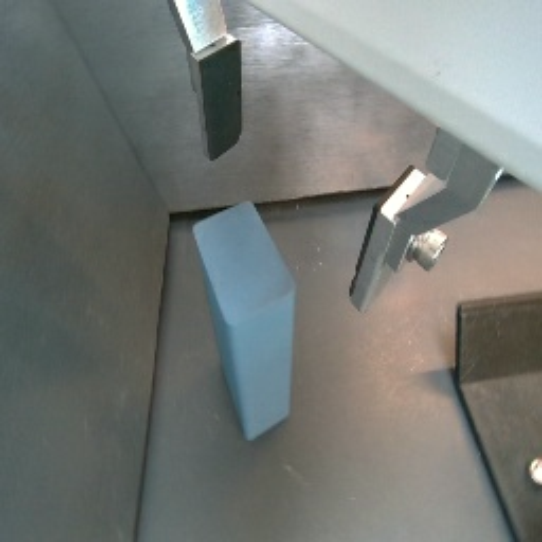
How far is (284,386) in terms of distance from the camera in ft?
0.624

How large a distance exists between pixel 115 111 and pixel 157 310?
14.8cm

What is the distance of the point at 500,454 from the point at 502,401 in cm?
2.7

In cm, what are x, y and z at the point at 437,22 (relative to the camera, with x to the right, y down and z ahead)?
(3.3, -3.6, 6.2)

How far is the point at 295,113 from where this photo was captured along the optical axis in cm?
30.1

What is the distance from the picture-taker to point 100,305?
0.706ft

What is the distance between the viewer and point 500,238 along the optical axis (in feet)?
0.942

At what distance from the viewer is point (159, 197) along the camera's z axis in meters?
0.299

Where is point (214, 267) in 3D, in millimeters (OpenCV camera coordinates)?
(-22, -2, 149)

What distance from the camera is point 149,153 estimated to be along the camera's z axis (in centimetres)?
29.9

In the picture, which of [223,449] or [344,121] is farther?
[344,121]

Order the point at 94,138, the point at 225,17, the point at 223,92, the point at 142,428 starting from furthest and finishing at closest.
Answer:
the point at 225,17 > the point at 94,138 > the point at 142,428 > the point at 223,92

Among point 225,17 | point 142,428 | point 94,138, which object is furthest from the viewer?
point 225,17

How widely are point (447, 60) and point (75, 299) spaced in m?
0.212

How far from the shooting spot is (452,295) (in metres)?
0.260

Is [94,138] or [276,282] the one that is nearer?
[276,282]

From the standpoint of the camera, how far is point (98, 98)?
0.935ft

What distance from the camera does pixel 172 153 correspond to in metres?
0.299

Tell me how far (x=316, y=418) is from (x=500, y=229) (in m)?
0.216

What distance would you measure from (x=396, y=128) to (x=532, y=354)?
174mm

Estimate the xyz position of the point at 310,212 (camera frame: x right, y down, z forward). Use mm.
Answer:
(43, -42, 311)

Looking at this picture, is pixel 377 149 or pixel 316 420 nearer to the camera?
pixel 316 420
